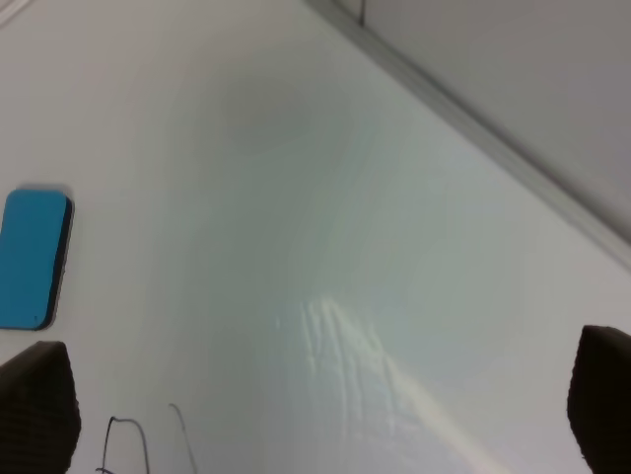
the eraser near (35, 260) camera range (m) = 0.475
direct distance the eraser near (35, 260)–the scribble near (145, 438) (m) = 0.165
direct distance the surface at (248, 34)–the surface at (72, 122) (m) = 0.177
measured depth of the scribble near (145, 438) (m) = 0.433
